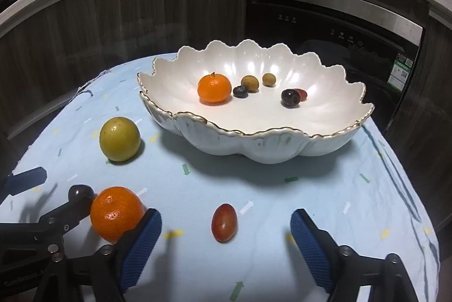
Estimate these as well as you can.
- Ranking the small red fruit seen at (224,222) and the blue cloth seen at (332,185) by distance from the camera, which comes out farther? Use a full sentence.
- When the small red fruit seen at (224,222) and the blue cloth seen at (332,185) are compared by camera distance, the farther is the blue cloth.
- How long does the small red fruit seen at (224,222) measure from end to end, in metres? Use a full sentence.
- The longest measurement of the small red fruit seen at (224,222) is around 0.030 m.
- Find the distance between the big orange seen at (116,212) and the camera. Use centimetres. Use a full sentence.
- Relative to the camera, the big orange seen at (116,212) sits at a depth of 11.4 cm.
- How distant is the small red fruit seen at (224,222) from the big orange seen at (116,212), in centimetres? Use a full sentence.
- A straight line from the big orange seen at (116,212) to the small red fruit seen at (224,222) would be 7.8 cm long.
